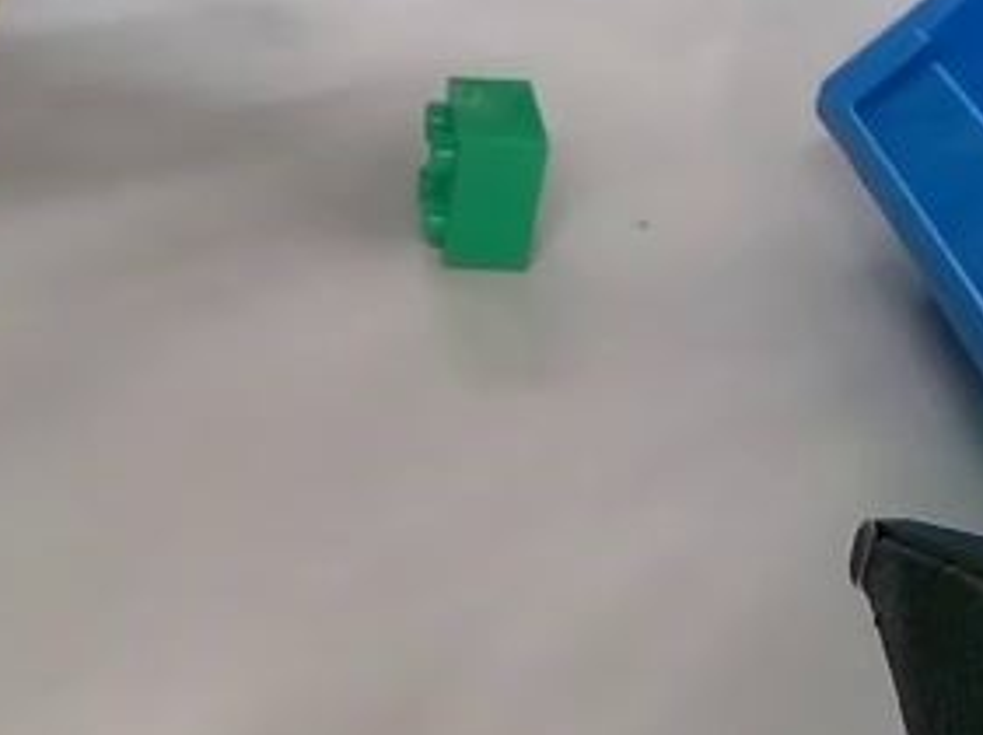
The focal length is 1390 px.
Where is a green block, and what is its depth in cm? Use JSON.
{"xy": [484, 141], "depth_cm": 29.2}
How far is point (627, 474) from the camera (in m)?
0.259
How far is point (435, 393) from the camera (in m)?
0.277
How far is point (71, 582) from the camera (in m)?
0.232
